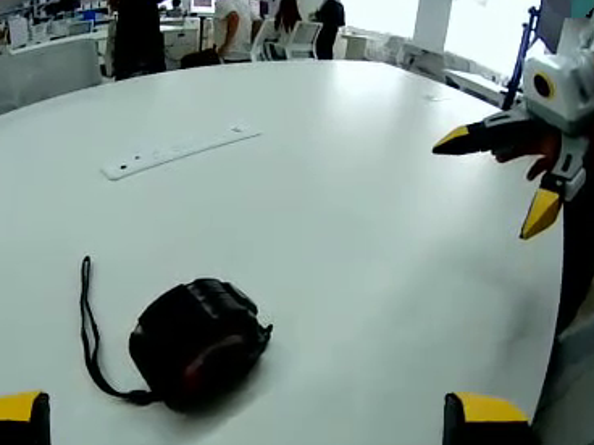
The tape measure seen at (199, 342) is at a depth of 18.8 cm.
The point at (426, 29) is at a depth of 460.1 cm.
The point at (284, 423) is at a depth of 22.4 cm.
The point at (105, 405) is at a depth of 20.3 cm.
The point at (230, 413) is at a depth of 22.2 cm.
